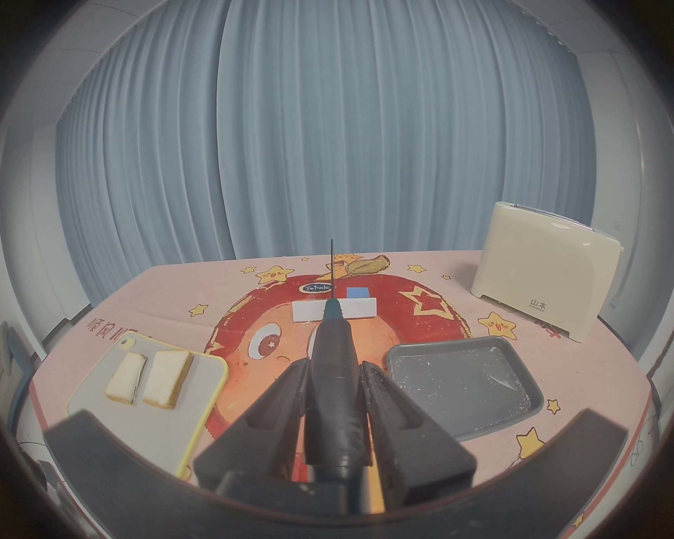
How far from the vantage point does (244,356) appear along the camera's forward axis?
0.193m

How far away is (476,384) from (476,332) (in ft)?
0.277

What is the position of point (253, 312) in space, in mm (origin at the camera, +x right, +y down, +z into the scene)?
(-131, 68, 269)

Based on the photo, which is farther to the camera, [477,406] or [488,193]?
[488,193]

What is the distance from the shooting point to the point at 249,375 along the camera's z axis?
170 mm

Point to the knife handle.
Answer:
[335,394]

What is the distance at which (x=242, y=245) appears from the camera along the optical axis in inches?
36.94

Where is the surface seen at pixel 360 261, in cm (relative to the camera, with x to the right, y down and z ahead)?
(5.6, -1.9, 42.6)

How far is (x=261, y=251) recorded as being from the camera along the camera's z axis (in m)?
0.984

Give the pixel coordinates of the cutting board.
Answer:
(151, 414)

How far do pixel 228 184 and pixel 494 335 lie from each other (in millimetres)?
1093

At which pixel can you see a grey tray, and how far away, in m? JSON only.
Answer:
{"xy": [459, 383], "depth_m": 0.144}

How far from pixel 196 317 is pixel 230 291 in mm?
87

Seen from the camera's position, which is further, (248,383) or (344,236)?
(344,236)

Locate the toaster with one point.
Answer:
(547, 277)

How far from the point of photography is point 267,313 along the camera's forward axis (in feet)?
0.877

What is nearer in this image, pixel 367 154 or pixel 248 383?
pixel 248 383

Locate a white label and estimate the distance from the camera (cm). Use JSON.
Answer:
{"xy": [361, 309], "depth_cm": 24.6}

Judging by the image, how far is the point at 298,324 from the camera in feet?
0.800

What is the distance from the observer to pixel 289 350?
0.668ft

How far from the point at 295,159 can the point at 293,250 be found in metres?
0.482

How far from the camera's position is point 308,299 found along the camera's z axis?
0.299 m
